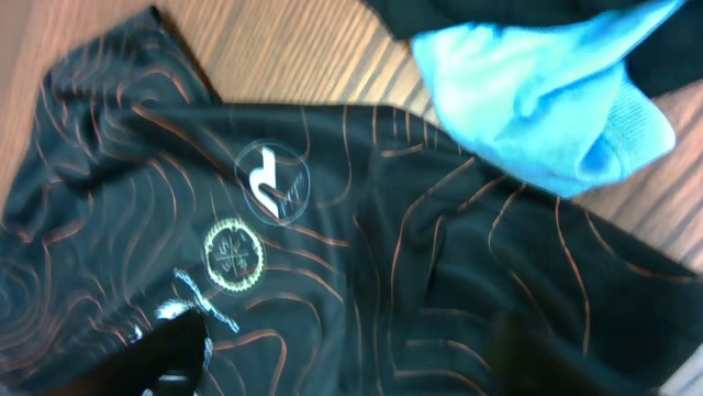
[request] Which way should you move, and how far in each direction, so you point directly at the cloth located at <540, 103>? Tell me briefly.
[reply] Move 7.0 cm right and 4.8 cm up to align with the cloth located at <540, 103>.
[request] How much approach distance remains between the fingertips and the black fabric located at <349, 290>? Tell me briefly.
[reply] Estimated 7.3 cm.
[request] After a 3 cm push forward along its pointing axis, is the end effector still shy of the cloth located at <540, 103>? Reply YES or NO.
[reply] YES.
